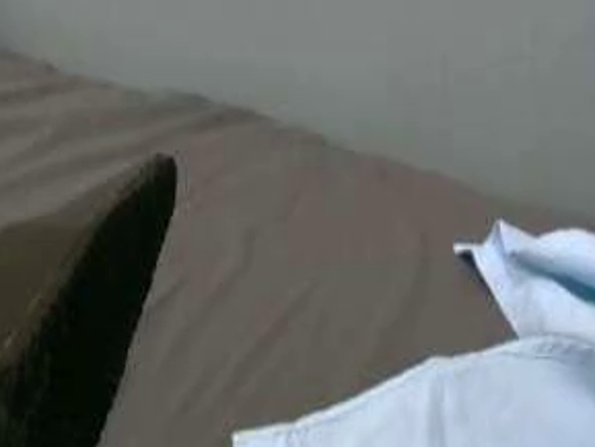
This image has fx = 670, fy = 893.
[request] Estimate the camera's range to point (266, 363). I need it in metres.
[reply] 0.448 metres.
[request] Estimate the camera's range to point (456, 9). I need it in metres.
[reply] 0.706 metres.
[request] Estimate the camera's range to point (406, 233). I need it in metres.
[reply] 0.572 metres.
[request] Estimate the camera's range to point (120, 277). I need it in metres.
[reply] 0.108 metres.
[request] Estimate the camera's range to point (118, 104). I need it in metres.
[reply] 0.772 metres.
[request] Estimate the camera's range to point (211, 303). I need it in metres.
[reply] 0.492 metres.
